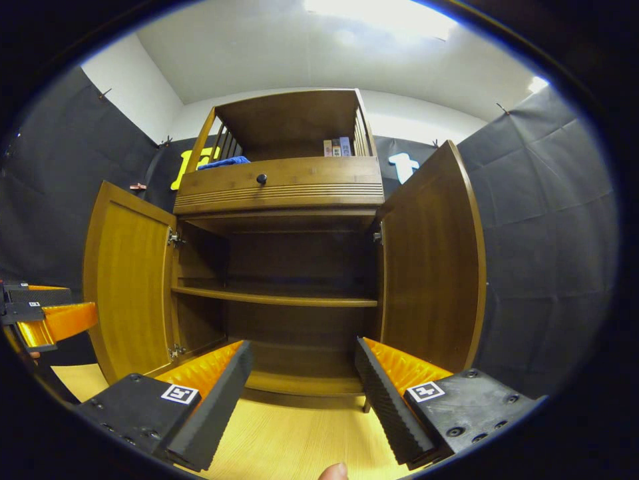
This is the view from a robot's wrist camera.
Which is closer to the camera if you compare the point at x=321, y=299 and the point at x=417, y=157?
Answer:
the point at x=321, y=299
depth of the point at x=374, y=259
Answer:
51.1 cm
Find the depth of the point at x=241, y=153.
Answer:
98.8 cm
